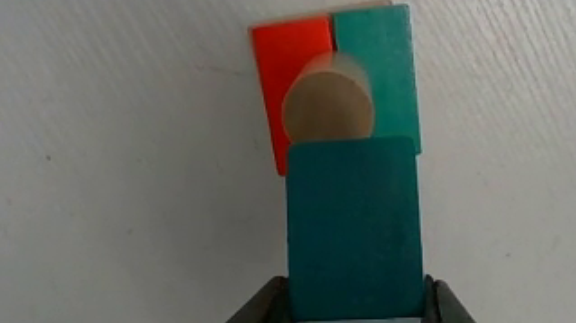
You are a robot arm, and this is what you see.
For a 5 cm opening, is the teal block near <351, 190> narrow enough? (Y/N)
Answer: Y
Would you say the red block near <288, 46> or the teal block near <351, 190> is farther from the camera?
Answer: red block
